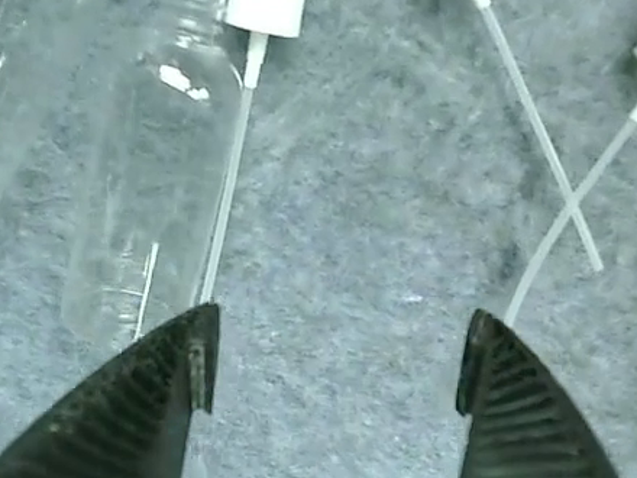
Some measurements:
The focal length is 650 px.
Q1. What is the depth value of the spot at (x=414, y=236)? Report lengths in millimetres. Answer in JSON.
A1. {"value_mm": 228}

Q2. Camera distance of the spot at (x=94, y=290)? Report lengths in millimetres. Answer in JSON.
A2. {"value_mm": 230}

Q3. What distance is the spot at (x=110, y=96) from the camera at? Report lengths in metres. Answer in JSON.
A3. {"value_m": 0.207}

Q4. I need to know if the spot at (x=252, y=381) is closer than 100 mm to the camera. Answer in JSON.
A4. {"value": false}

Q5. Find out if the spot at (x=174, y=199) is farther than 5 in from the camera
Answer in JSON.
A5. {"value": true}

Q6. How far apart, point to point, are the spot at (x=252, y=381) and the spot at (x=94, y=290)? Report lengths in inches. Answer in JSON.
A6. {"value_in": 2.6}

